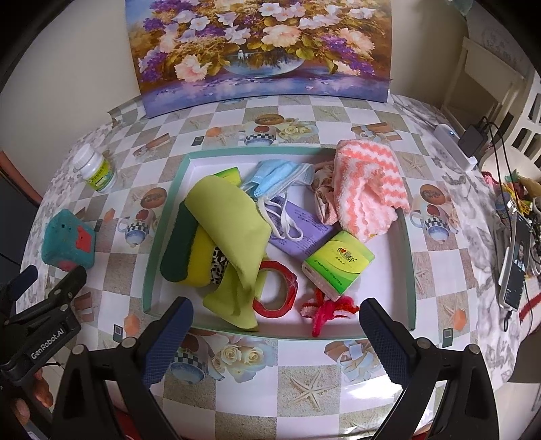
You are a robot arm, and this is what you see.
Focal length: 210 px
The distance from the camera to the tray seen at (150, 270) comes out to 0.211m.
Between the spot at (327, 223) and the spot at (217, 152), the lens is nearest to the spot at (327, 223).
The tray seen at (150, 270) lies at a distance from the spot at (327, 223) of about 0.208m.
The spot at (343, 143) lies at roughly 0.208m from the camera.
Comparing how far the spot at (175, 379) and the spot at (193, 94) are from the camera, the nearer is the spot at (175, 379).
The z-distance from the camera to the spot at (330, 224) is 0.213m.
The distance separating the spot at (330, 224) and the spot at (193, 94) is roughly 0.428m.
